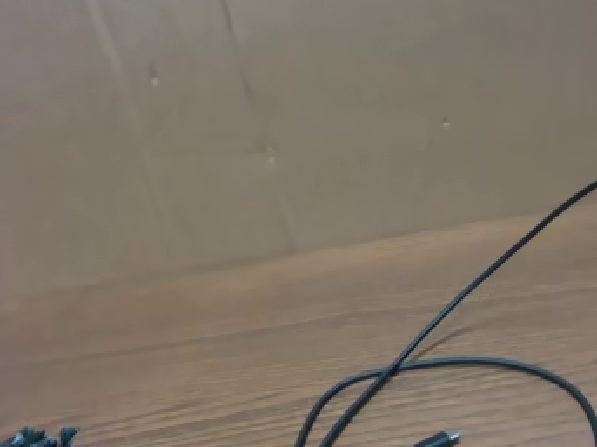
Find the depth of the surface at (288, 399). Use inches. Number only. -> 16.3
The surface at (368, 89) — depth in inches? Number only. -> 23.0
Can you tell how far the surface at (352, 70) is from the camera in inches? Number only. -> 22.9
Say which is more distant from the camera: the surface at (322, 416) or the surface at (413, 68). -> surface at (413, 68)
